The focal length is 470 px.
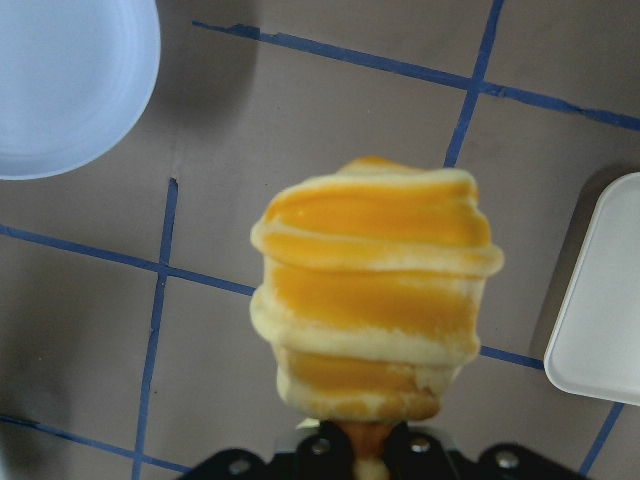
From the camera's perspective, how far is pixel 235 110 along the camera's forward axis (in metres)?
0.42

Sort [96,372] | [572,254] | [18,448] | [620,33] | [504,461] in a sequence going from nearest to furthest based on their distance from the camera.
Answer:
[504,461] < [620,33] < [572,254] < [96,372] < [18,448]

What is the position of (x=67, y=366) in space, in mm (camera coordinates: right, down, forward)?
(-287, 143, 524)

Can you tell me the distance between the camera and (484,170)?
0.41m

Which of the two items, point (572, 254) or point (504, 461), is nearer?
point (504, 461)

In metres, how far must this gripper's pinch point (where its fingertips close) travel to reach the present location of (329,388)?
0.05

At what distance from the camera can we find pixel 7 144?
1.358 feet

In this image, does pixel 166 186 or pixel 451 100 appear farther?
pixel 166 186

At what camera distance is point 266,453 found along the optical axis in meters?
0.53

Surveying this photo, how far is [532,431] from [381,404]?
1.487 ft

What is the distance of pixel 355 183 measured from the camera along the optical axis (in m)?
0.12

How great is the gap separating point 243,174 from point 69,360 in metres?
0.30

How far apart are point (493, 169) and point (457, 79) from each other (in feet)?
0.28

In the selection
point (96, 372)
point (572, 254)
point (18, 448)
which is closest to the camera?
point (572, 254)

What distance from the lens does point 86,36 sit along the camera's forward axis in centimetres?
40.1

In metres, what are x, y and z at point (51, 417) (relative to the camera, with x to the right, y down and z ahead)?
(-0.320, 0.210, 0.548)

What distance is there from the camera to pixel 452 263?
11.2 centimetres

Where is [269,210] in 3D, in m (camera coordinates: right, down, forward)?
(-0.014, -0.008, 0.124)

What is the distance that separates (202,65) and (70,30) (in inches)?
4.53

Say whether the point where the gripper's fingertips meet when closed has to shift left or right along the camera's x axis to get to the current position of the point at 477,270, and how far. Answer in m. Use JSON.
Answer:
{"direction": "right", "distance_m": 0.026}

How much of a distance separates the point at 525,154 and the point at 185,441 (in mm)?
474

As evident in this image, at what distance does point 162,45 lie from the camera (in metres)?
0.41

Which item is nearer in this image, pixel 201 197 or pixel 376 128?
pixel 376 128

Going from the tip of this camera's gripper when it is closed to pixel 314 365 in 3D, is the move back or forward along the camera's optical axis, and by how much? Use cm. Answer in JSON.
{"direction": "back", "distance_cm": 4.7}

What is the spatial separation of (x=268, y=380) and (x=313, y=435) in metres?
0.40

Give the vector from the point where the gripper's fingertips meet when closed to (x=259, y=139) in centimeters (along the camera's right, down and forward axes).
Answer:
(-6.9, -15.0, 26.6)

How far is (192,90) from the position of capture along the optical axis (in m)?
0.42
